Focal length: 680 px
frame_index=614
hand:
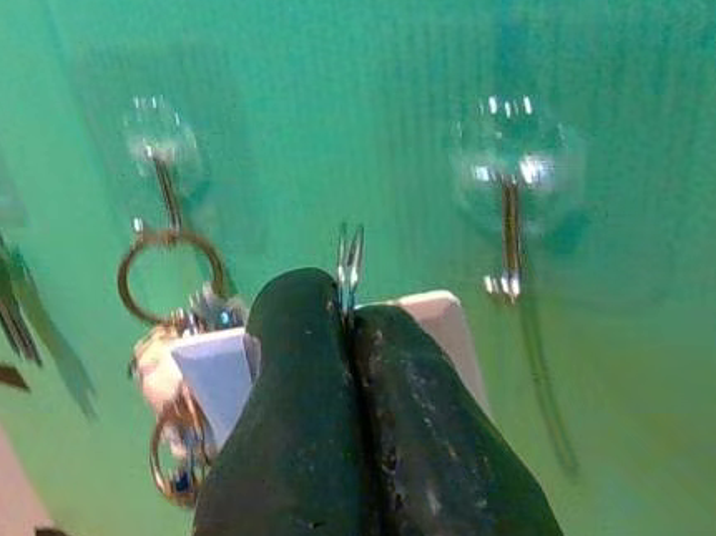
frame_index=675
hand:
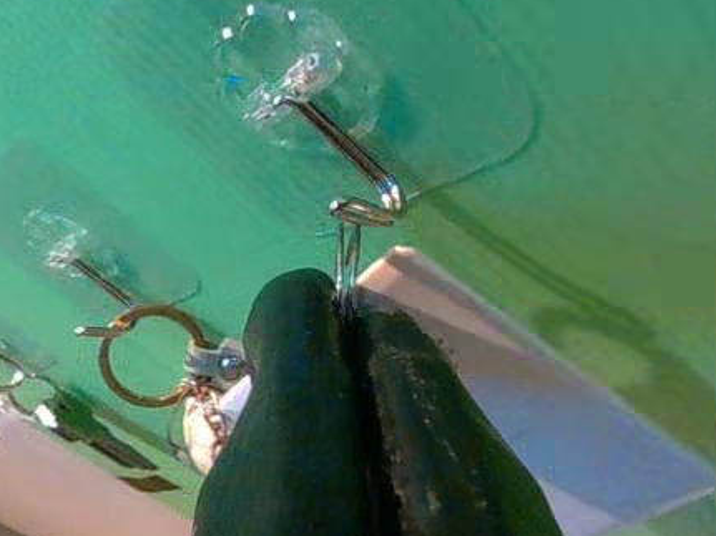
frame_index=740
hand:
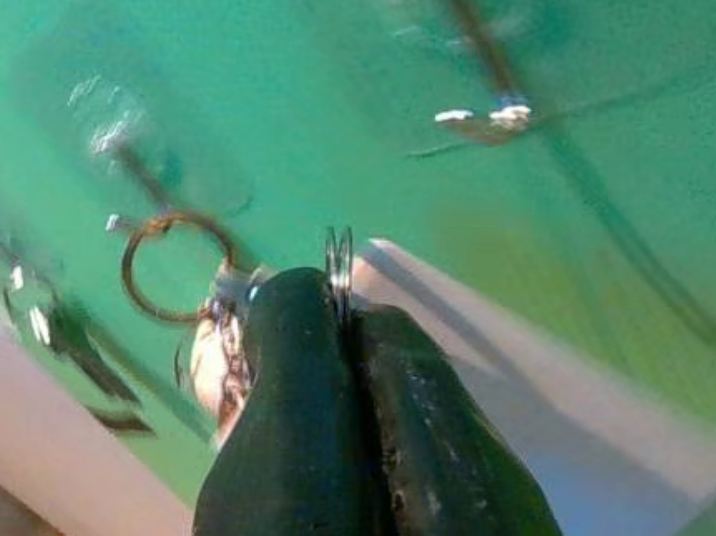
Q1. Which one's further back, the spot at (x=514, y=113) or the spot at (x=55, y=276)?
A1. the spot at (x=55, y=276)

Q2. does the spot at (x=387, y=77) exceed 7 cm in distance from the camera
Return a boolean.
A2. true

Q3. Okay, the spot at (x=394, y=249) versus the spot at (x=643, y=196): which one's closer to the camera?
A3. It's the spot at (x=643, y=196).

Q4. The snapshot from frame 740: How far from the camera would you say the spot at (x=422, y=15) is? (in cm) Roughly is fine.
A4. Around 10 cm.

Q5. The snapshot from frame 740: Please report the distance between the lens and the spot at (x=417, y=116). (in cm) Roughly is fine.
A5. I'd estimate 11 cm.

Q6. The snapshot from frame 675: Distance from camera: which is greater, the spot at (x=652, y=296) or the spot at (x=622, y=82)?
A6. That's the spot at (x=652, y=296).

